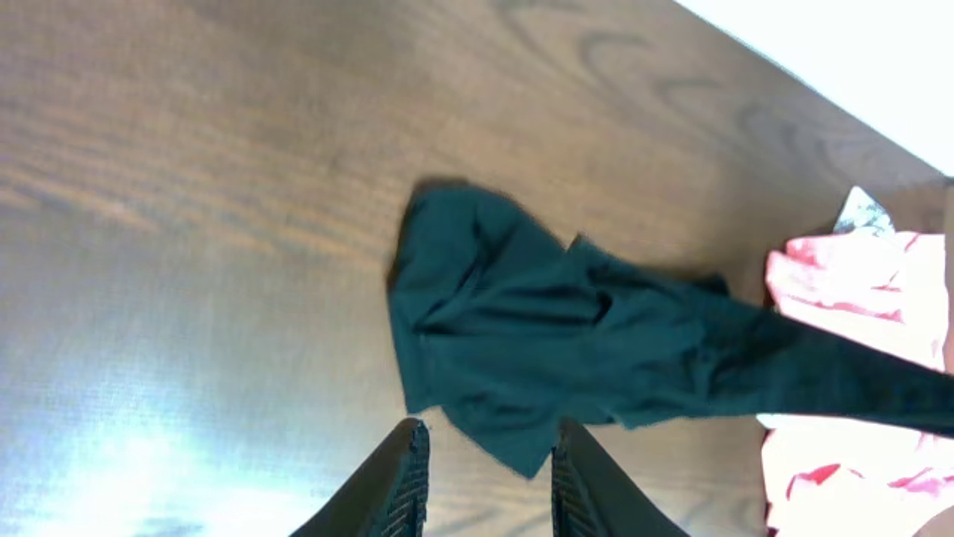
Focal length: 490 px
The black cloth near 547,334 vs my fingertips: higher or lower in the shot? higher
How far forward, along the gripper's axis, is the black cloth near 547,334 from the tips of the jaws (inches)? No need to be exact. 11 in
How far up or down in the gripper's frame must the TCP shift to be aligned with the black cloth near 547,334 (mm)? 160 mm down
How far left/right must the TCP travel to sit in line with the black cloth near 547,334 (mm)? 57 mm right
